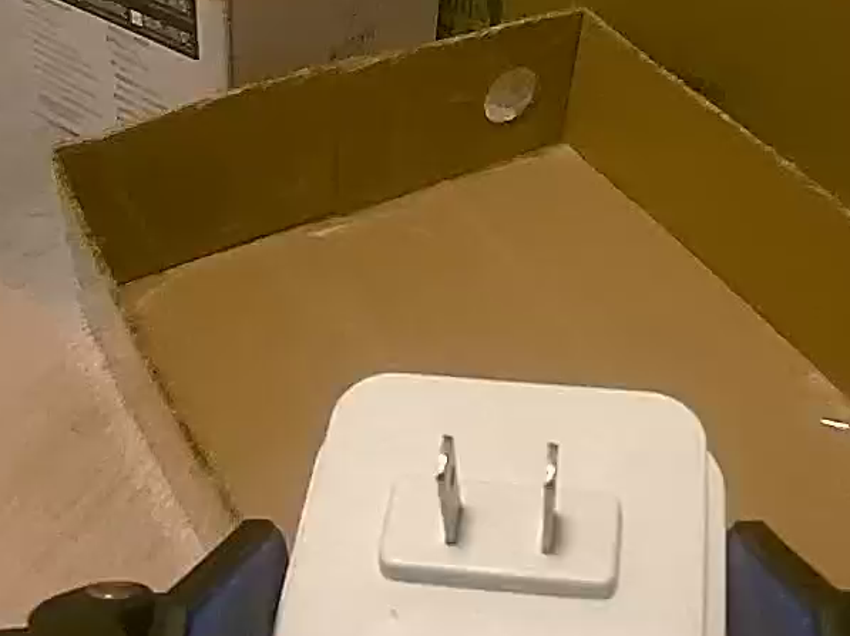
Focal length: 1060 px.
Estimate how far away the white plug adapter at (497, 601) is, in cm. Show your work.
Real size: about 5.4 cm
Edges: (284, 585), (724, 619)
Size in pixels = sqrt((724 - 284)^2 + (619 - 585)^2) = 441 px
Distance = focal length * real size / size in pixels = 1060 * 5.4 / 441 = 13.0 cm
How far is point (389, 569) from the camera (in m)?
0.125
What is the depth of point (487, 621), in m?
0.122
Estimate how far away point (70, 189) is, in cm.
29.0
